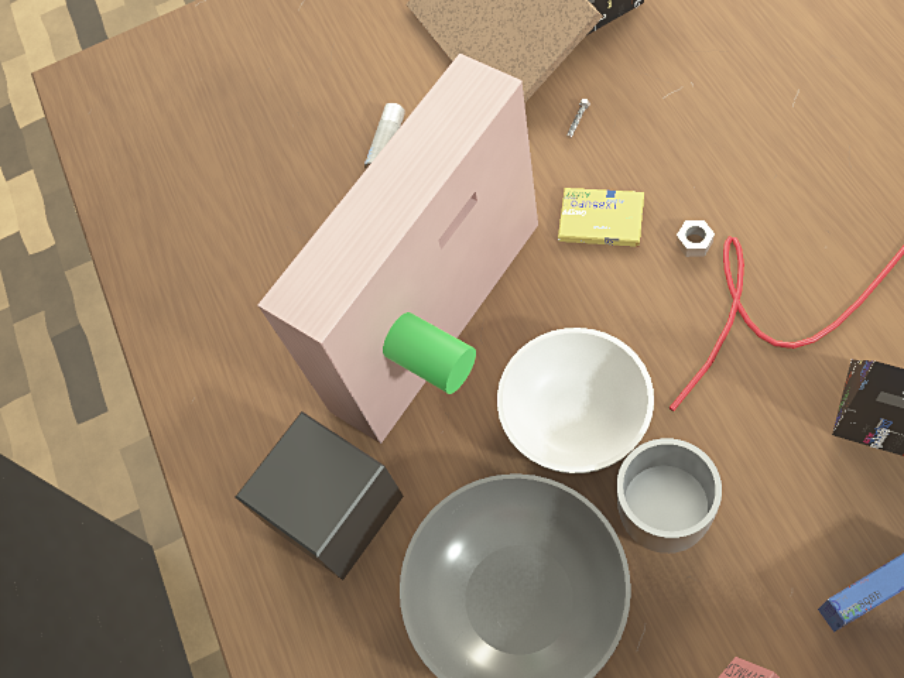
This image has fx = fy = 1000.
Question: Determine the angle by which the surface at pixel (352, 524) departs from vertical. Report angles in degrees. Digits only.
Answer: 0

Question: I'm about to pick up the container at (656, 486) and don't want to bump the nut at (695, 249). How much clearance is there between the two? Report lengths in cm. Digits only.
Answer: 13.3

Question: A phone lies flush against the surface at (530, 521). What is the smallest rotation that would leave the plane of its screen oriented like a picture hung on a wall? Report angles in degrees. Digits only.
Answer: 56

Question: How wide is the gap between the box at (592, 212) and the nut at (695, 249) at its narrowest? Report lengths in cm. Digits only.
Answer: 2.2

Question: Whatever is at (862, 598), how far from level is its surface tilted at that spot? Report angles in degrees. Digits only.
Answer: 0

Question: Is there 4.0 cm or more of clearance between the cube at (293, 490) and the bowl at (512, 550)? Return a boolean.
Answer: False

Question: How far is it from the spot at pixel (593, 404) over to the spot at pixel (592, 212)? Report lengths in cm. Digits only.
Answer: 12.8

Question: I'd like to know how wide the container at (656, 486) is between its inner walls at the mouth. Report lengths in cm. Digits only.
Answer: 4.6

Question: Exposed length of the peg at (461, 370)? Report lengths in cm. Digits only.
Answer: 4.1

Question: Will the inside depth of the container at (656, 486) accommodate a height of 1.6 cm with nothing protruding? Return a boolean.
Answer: True

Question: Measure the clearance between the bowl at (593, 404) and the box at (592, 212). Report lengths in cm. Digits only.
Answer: 7.7

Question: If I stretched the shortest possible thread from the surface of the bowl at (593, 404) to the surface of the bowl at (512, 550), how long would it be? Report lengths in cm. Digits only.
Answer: 0.9

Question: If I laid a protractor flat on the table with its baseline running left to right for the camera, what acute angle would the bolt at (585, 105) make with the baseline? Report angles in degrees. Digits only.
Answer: 65

